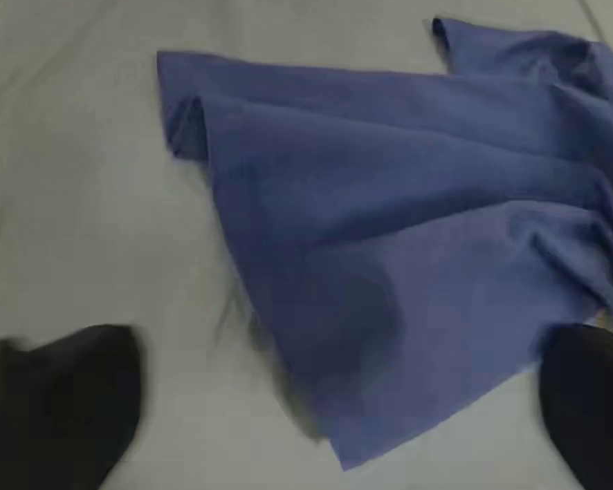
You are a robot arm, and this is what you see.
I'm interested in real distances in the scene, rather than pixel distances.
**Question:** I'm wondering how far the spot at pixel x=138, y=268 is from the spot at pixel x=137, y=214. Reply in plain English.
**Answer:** Roughly 2.6 centimeters in a straight line.

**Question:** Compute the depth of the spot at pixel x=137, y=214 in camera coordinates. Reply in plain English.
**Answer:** 17.4 centimeters.

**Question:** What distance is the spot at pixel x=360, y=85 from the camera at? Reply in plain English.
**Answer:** I'd estimate 21.6 centimeters.

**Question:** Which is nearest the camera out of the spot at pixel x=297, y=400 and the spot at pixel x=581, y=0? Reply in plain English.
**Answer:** The spot at pixel x=297, y=400 is nearer.

